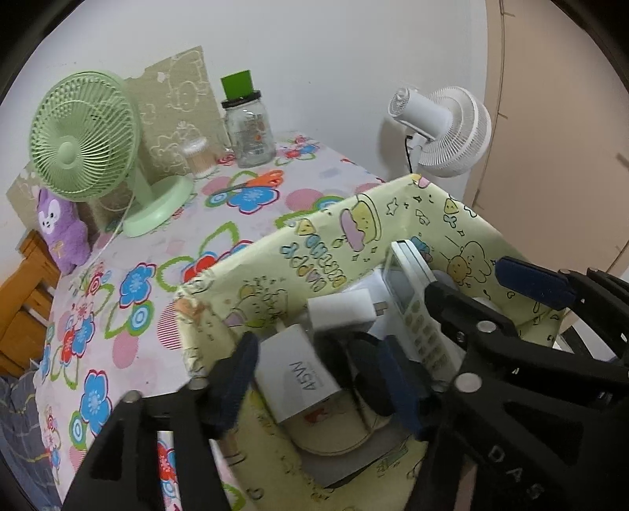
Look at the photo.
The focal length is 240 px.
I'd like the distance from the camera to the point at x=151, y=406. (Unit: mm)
About 63 millimeters.
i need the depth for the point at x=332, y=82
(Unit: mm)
About 468 millimeters.
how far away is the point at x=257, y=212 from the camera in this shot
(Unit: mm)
About 319 millimeters.
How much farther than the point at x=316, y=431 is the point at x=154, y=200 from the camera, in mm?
About 225 millimeters.
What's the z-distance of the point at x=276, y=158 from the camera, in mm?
About 422 millimeters.
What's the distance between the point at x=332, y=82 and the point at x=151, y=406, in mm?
About 677 millimeters.
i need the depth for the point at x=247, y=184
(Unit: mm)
About 374 millimeters.
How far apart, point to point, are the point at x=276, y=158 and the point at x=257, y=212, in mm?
About 171 millimeters.
